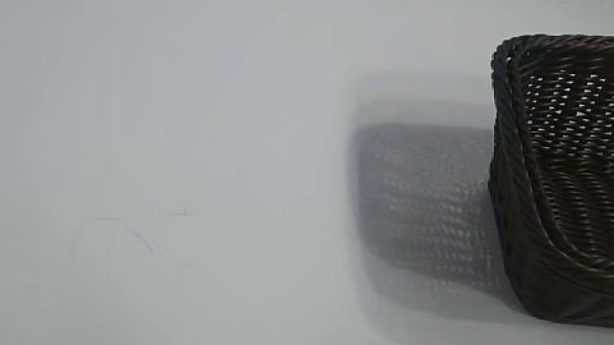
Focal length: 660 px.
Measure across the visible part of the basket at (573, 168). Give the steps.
True size ≈ 18.8 cm
Opposite edges: (573, 36), (573, 322)
Size in pixels = 322 − 36 = 286 px
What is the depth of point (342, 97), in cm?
54.7
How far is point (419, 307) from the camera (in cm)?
42.2
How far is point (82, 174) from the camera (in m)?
0.478
